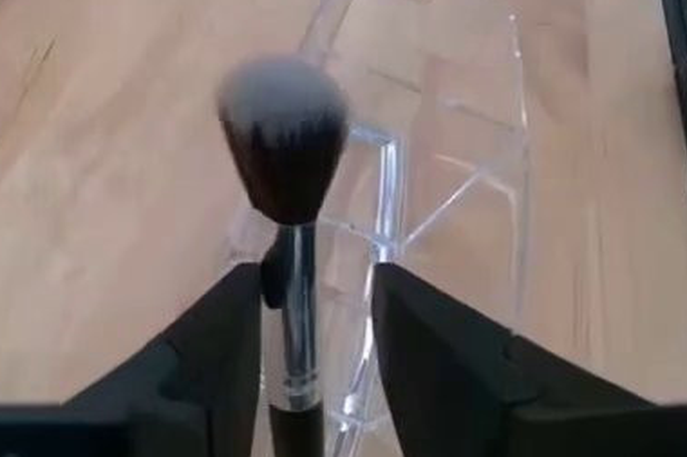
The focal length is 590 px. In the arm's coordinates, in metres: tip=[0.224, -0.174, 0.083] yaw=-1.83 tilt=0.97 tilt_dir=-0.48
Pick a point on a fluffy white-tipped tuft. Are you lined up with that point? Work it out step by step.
Fluffy white-tipped tuft: at (284, 132)
Going straight down, the gripper lands at: (209, 409)
Offset right in the image ≈ -0.017 m (as if seen from straight overhead; perspective puts the point's pixel right of the landing spot)
Offset up in the image ≈ 0.012 m
Image right, in the arm's axes = (cos(yaw), sin(yaw)) = (cos(-1.83), sin(-1.83)) = (-0.256, -0.967)
Image up, in the arm's axes = (-sin(yaw), cos(yaw)) = (0.967, -0.256)
Move = offset right · image right + offset up · image up = -0.017 · (-0.256, -0.967) + 0.012 · (0.967, -0.256) = (0.016, 0.013) m
Target = tip + move = (0.224, -0.174) + (0.016, 0.013) = (0.240, -0.161) m
Distance to move = √(0.016² + 0.013²) = 0.021 m
Lined up (within 0.02 m)? 0.021 ≥ 0.02, so no
